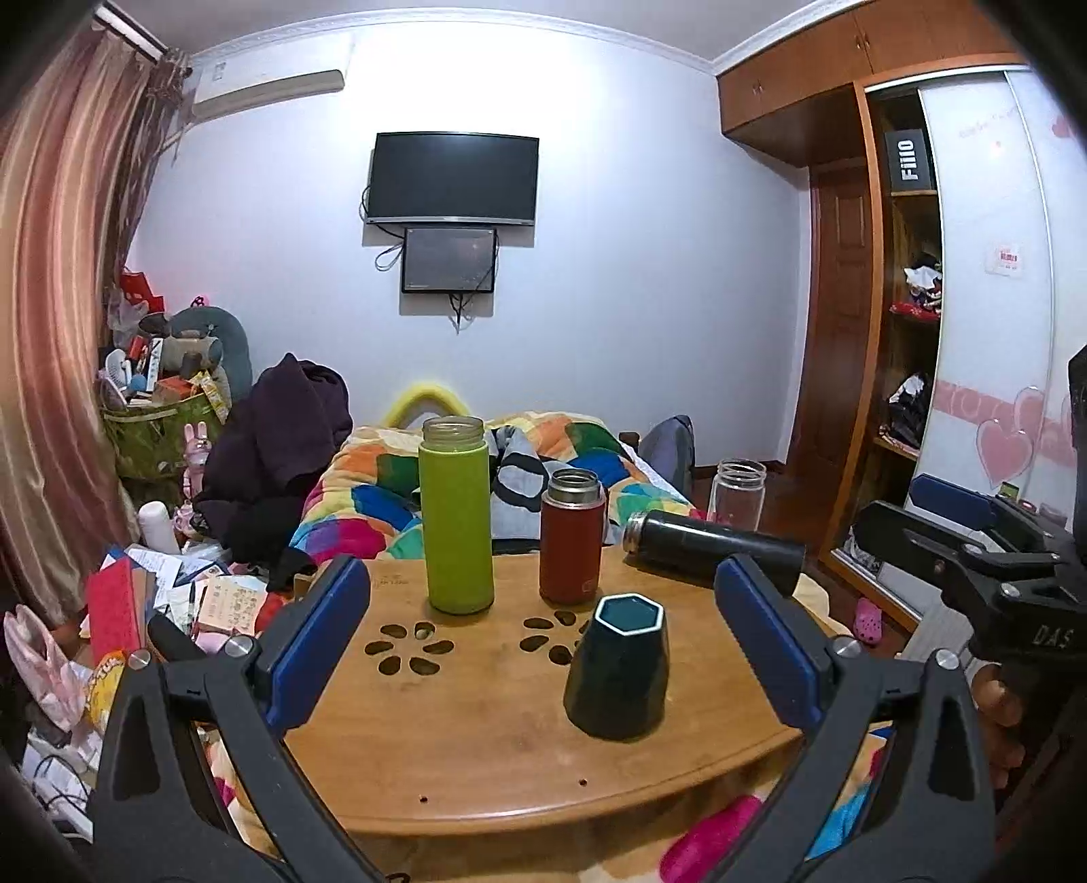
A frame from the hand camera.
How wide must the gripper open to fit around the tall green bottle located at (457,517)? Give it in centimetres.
About 6.0 cm

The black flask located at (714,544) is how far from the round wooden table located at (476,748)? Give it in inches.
About 12.4 in

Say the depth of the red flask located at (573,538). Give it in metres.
About 0.375 m

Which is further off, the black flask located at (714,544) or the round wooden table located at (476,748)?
The black flask

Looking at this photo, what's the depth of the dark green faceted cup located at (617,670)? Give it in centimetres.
About 22.5 cm

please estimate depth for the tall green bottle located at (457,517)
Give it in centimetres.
About 34.8 cm

